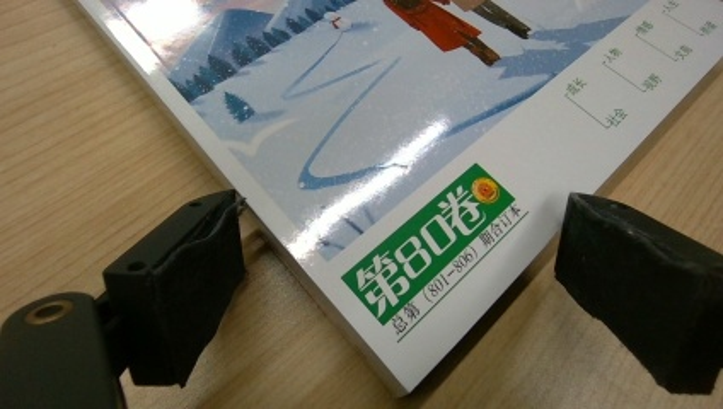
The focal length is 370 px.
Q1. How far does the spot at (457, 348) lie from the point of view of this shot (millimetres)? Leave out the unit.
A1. 100

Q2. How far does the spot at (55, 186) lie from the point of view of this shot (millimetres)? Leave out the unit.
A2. 106

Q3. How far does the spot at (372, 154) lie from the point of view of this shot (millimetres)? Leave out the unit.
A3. 104

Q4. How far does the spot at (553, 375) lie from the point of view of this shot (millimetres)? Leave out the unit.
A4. 99

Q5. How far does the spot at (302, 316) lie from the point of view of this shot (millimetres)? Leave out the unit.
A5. 100

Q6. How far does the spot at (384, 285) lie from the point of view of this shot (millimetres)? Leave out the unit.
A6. 96

